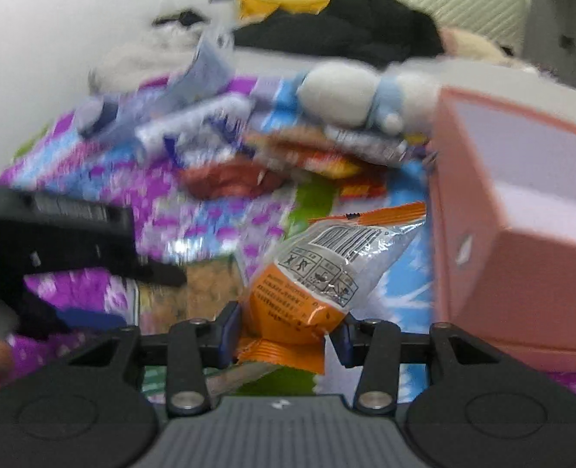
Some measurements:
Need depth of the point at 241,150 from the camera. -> ~41.8 centimeters
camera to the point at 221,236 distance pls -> ~30.6 centimeters
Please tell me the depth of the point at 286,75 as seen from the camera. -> ~60.8 centimeters
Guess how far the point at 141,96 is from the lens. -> ~52.4 centimeters
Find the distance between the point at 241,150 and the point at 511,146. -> ~37.8 centimeters
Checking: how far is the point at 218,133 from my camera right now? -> ~40.2 centimeters
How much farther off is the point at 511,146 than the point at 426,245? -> ~6.4 centimeters
